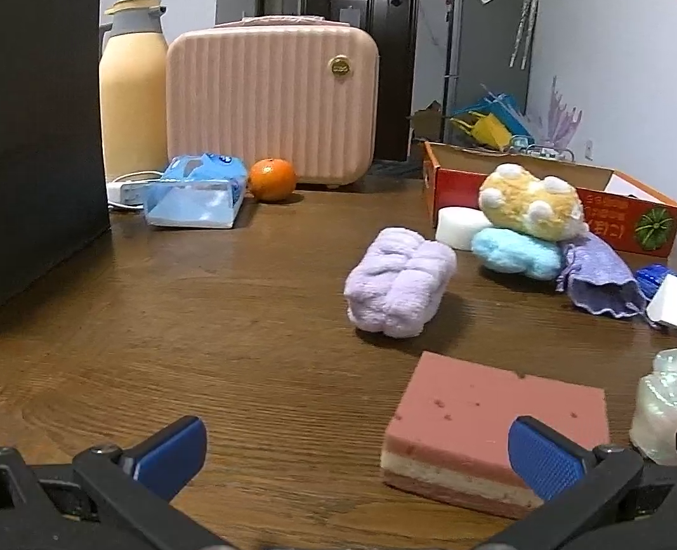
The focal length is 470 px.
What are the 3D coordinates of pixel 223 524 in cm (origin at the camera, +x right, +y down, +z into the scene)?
(-4.9, 10.4, 17.6)

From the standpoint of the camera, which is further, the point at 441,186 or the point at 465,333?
the point at 441,186

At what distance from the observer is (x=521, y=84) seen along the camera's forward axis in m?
2.888

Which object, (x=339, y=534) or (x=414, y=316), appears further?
(x=414, y=316)

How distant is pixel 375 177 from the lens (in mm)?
761

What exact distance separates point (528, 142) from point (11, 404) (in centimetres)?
259.3

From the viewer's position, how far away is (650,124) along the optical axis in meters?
1.317

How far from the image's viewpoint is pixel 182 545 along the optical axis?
60 millimetres

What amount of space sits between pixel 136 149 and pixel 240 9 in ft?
9.121

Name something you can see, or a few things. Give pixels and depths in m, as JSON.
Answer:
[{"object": "orange", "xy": [271, 178], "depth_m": 0.597}, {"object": "pink case", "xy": [271, 103], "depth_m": 0.629}, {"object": "pink layered sponge", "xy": [488, 425], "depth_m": 0.192}, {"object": "yellow flask", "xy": [132, 89], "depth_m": 0.648}, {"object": "white sponge", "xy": [460, 225], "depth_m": 0.478}, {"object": "brown wooden table", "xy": [183, 324], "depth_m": 0.326}]

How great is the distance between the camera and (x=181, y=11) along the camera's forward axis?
249.4 centimetres

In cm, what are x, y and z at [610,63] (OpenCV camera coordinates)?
(111.9, -90.8, 160.6)

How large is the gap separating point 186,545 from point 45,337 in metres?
0.307

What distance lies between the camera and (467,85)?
2941mm

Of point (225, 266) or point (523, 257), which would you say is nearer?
point (523, 257)

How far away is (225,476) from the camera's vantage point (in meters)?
0.202

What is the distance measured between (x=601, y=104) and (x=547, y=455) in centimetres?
209.6

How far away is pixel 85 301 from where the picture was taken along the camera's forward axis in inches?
13.85
